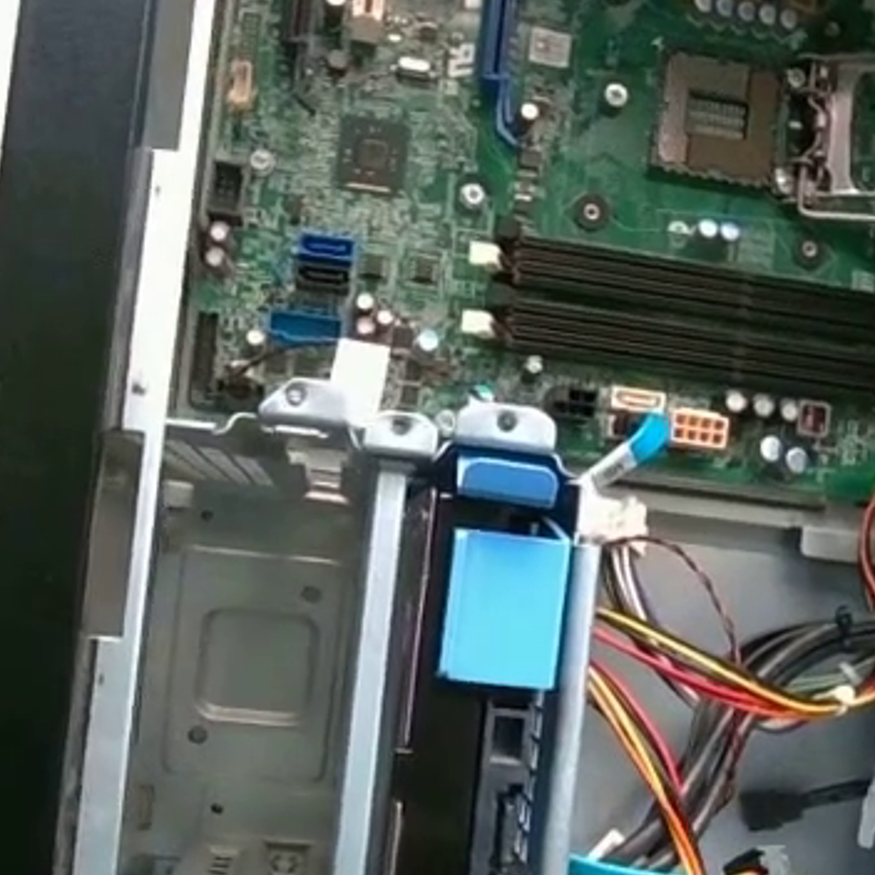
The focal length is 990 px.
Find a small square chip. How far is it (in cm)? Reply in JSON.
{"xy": [374, 147], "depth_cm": 30.4}
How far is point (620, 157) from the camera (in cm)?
31.6
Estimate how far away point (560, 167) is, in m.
0.314
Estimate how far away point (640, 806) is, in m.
0.331
